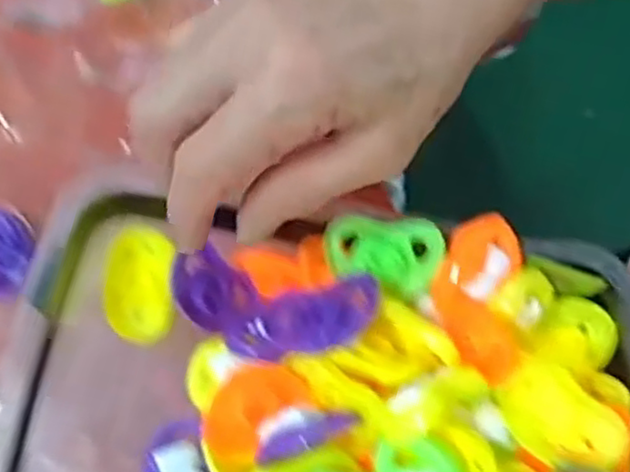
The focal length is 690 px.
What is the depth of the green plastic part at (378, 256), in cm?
27.2
